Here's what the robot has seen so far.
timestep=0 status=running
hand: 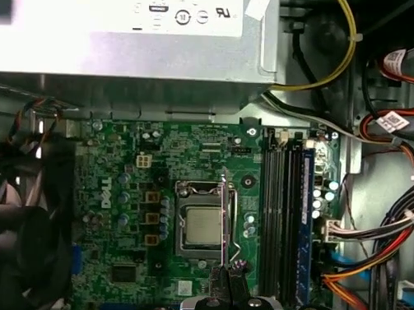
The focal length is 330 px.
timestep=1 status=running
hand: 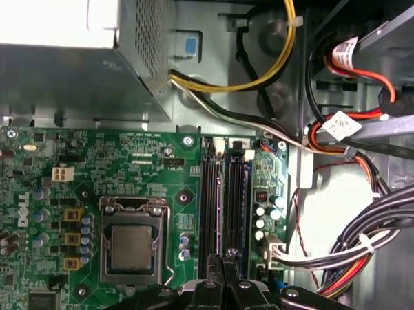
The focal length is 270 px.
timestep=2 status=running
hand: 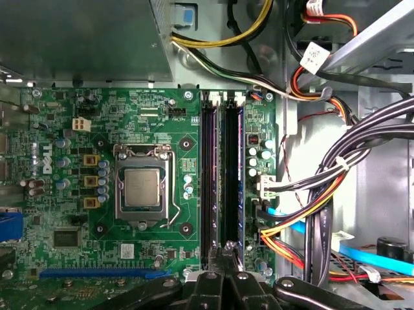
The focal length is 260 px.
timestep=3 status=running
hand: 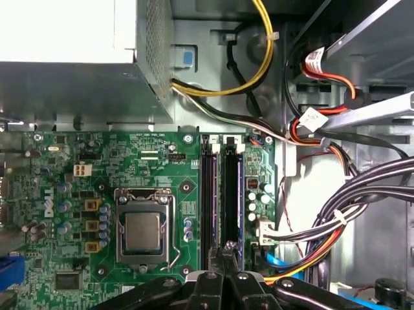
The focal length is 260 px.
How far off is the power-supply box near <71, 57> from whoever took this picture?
8.7 cm.

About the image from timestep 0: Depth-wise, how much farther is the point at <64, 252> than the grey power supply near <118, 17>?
8.2 cm.

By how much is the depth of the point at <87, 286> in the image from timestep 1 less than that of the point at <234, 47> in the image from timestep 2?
3.6 cm.

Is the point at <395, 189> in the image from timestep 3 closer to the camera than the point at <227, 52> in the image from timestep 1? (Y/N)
Y.

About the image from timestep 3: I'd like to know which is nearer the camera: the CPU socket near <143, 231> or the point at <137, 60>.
The point at <137, 60>.

